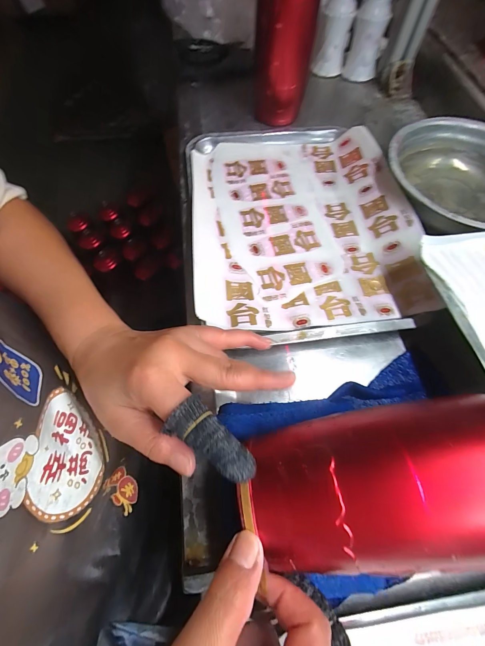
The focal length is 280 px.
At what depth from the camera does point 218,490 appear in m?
0.226

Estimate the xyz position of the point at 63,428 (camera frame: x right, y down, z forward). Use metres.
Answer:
(-0.128, 0.076, 0.203)

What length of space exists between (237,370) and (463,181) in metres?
0.440

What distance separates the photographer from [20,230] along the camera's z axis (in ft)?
0.882

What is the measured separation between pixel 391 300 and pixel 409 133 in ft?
0.839

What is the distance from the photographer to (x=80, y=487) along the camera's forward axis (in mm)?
208

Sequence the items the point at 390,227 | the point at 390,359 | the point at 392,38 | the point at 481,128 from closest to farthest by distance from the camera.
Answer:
the point at 390,359, the point at 390,227, the point at 481,128, the point at 392,38

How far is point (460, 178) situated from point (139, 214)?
3.042ft

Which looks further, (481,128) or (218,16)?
(218,16)

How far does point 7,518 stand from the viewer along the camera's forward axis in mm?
153

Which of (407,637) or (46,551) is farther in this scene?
(407,637)

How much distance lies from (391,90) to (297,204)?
34.3cm

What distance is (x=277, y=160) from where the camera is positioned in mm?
422

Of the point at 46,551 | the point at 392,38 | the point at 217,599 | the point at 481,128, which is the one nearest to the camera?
the point at 217,599

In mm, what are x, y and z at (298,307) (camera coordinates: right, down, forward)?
(62, -17, 315)

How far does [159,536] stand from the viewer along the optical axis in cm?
25.3

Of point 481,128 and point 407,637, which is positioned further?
point 481,128

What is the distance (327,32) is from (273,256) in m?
0.448

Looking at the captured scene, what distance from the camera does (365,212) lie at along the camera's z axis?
37.7 centimetres

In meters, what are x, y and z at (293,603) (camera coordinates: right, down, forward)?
(0.026, 0.144, 0.145)

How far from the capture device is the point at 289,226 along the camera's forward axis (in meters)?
0.370

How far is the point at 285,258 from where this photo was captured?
34.7cm

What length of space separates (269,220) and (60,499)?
13.79 inches
